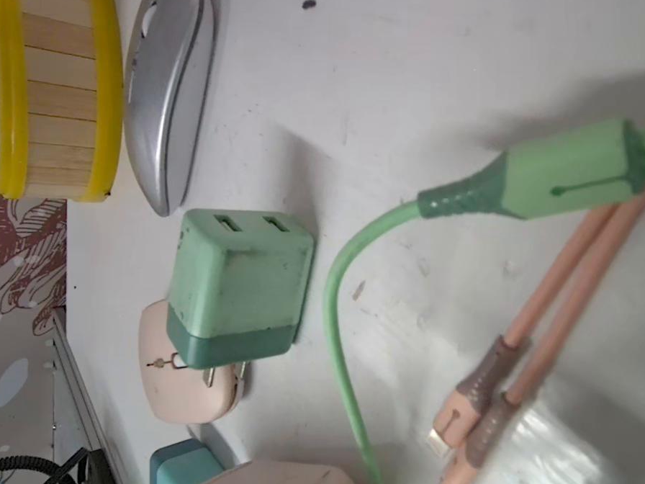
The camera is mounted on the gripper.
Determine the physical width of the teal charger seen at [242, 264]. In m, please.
Around 0.04 m.
